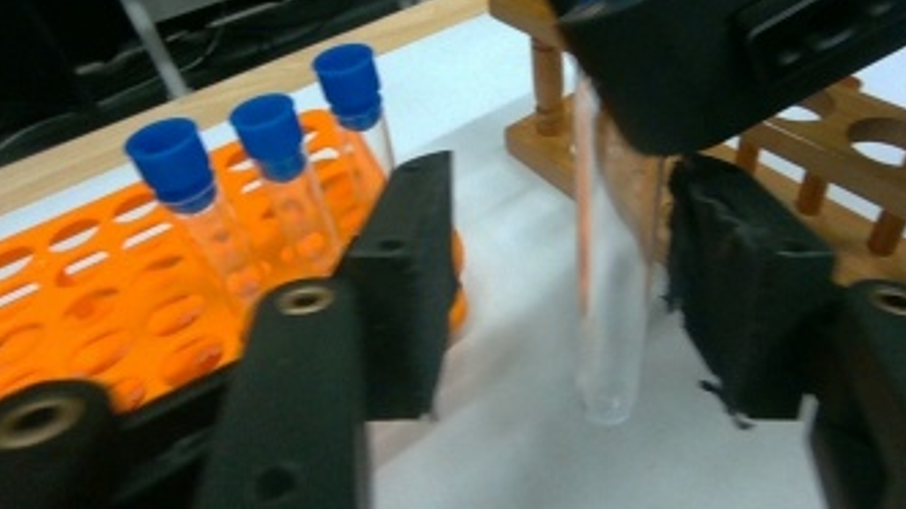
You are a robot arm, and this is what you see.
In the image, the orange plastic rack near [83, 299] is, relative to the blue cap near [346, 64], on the left.
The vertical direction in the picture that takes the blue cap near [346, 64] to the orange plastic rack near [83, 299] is down.
